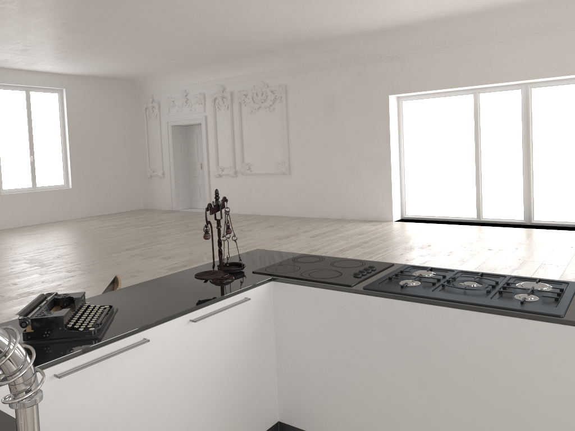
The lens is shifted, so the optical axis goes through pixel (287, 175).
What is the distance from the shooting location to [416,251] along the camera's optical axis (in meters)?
7.29

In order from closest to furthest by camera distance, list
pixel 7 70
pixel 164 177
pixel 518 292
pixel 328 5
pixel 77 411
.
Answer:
pixel 77 411
pixel 518 292
pixel 328 5
pixel 7 70
pixel 164 177

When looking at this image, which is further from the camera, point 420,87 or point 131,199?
point 131,199

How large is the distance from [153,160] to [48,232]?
13.9 feet

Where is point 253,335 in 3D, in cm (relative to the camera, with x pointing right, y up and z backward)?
(-17, -81, -251)

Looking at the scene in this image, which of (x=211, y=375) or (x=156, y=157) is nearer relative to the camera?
(x=211, y=375)

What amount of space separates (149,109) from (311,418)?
42.6 ft

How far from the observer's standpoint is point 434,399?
2147mm

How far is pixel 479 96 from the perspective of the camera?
374 inches

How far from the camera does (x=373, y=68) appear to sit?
10.3m

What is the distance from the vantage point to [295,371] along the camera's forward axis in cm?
258

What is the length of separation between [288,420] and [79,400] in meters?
1.26

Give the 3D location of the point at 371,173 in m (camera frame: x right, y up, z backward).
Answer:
(1.77, 0.06, -10.47)

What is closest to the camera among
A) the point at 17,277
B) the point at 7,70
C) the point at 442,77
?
the point at 17,277

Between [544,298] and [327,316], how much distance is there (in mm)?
967

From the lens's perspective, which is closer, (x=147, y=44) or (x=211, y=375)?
(x=211, y=375)

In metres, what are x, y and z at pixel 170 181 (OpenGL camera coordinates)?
(-3.33, -0.16, -14.13)

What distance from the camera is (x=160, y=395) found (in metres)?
2.03

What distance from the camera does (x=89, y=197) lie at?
44.6 feet

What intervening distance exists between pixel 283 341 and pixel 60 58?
405 inches

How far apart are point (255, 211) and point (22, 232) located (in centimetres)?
531

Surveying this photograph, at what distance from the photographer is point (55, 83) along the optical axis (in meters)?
12.9

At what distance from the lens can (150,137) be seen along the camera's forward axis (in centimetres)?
1461
